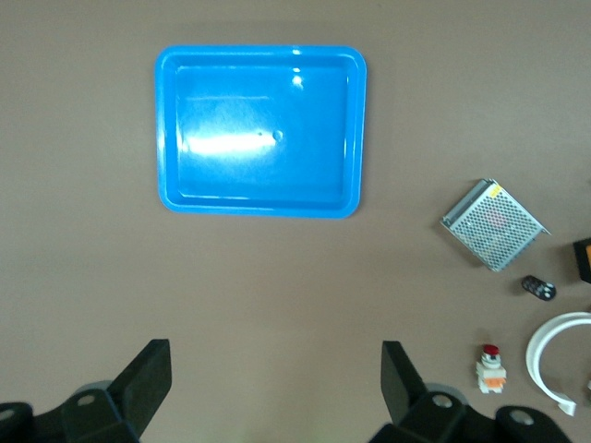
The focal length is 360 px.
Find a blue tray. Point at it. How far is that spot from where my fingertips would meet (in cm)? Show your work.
Where the fingertips would meet: pixel (276, 360), depth ≈ 16.4 cm
Blue tray: pixel (259, 124), depth ≈ 59.3 cm
Ahead = object depth - fingertip depth = 59.3 - 16.4 = 42.9 cm
Right of the fingertips ≈ -5.4 cm
Down from the fingertips ≈ -23.0 cm
Total distance = √(ahead² + right² + down²) = √(42.9² + (-5.4)² + (-23.0)²) = 49.0 cm
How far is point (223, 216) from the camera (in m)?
0.623
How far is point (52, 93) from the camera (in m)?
0.607
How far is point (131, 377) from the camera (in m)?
0.118
